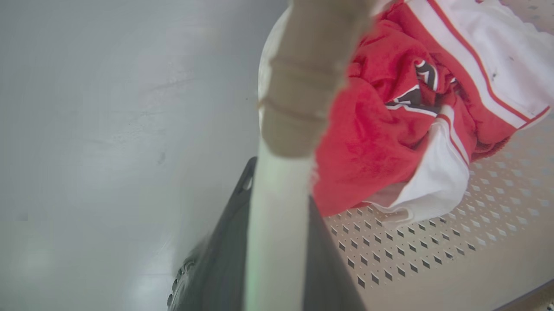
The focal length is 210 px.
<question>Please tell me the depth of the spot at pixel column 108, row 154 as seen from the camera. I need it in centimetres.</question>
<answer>30.0 centimetres</answer>
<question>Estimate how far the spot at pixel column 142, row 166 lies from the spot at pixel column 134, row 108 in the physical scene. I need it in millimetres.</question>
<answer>89 millimetres</answer>
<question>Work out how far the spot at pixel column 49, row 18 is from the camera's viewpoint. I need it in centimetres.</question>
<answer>22.2 centimetres</answer>
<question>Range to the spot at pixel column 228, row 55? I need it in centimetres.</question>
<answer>26.1 centimetres</answer>
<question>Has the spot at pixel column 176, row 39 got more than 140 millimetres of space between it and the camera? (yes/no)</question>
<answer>yes</answer>
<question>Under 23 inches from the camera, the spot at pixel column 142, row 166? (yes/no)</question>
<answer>yes</answer>
